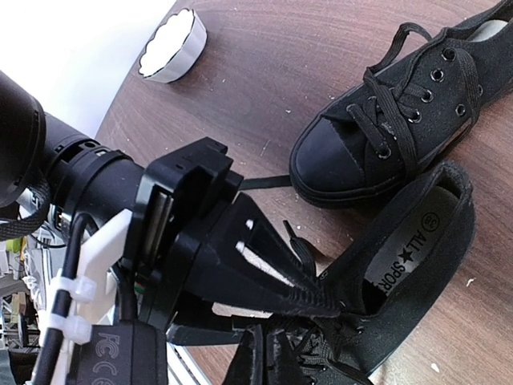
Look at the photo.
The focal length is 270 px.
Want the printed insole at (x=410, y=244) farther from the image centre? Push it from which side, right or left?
left

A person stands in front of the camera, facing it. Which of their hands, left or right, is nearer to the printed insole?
left

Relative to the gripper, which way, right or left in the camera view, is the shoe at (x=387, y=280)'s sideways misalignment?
right

